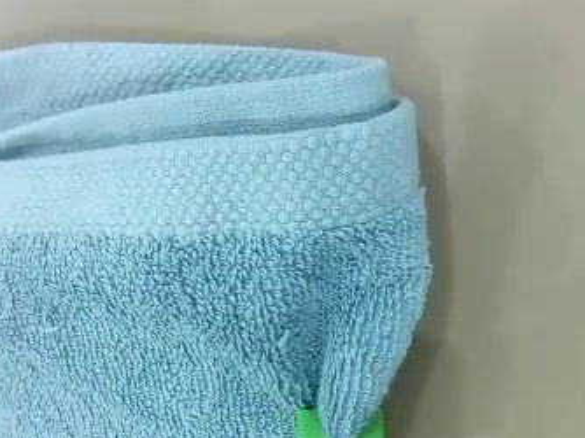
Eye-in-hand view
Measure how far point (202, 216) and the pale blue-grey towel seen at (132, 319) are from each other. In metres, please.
0.034
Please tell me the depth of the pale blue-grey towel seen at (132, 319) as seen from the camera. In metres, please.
0.146
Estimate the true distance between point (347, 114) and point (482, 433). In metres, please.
0.083
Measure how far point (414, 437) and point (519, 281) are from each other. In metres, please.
0.048
